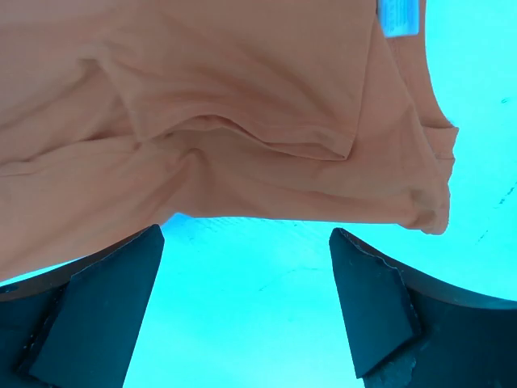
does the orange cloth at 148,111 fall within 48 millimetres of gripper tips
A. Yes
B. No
B
